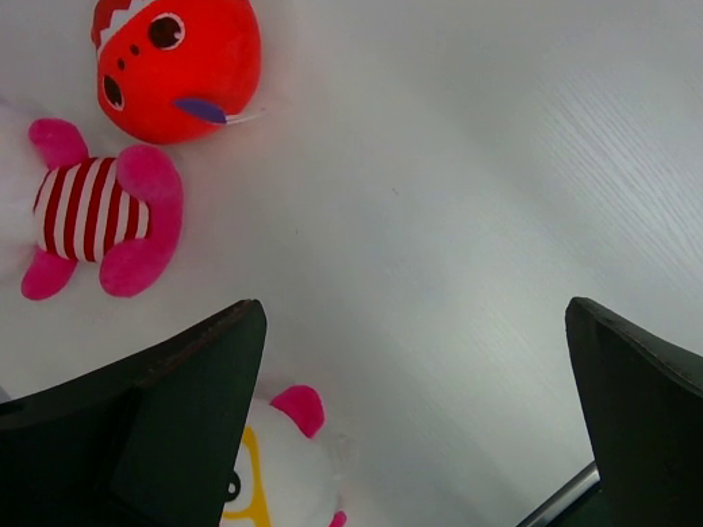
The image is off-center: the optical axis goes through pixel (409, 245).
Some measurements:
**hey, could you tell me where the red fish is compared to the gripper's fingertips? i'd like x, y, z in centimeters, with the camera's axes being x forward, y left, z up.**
18.2, 14.9, 15.0

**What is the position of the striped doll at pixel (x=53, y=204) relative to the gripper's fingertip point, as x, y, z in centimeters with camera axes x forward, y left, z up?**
20.8, 24.5, 4.7

